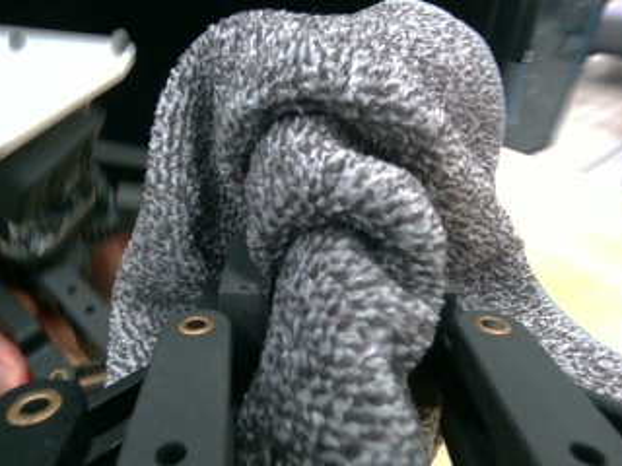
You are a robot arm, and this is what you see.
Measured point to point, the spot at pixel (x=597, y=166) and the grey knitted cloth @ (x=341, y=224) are 2169 mm apart.
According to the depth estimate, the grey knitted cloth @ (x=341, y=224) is 72 mm from the camera.
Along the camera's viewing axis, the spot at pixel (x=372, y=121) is 71 mm out.
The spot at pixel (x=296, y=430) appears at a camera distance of 66 mm.
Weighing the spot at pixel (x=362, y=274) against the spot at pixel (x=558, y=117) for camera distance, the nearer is the spot at pixel (x=362, y=274).
